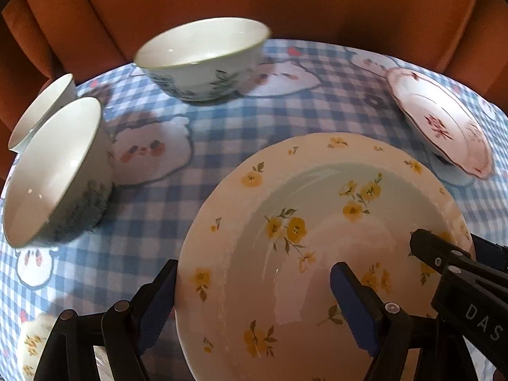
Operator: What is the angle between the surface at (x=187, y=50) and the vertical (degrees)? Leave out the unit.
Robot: 30
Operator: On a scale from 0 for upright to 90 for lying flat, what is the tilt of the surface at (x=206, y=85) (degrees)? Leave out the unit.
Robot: 20
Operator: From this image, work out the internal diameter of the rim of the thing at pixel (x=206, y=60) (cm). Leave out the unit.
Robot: 12
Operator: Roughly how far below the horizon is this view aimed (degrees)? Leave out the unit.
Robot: 62
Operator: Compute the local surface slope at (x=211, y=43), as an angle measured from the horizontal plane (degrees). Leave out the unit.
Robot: 58
